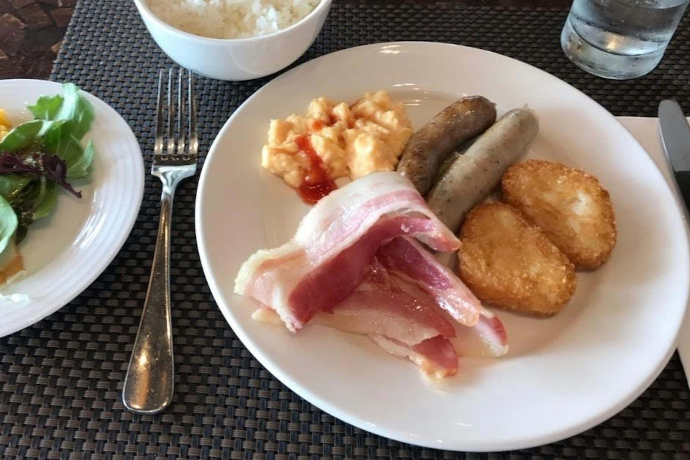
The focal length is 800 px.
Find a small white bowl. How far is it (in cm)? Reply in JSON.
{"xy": [233, 49], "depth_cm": 45.8}
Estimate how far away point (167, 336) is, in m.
0.394
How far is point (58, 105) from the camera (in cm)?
46.0
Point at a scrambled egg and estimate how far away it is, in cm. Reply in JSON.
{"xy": [339, 137], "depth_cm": 45.4}
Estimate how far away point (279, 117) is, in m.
0.470
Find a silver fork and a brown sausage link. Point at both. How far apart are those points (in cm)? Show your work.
Silver fork: pixel (156, 307), depth ≈ 40.4 cm
Brown sausage link: pixel (444, 138), depth ≈ 44.7 cm
Difference in the image plane ≈ 17.8 cm
Depth difference = 44.7 - 40.4 = 4.3 cm
Straight-line distance = √(difference in the image plane² + depth difference²) = √(17.8² + 4.3²) = 18.3 cm
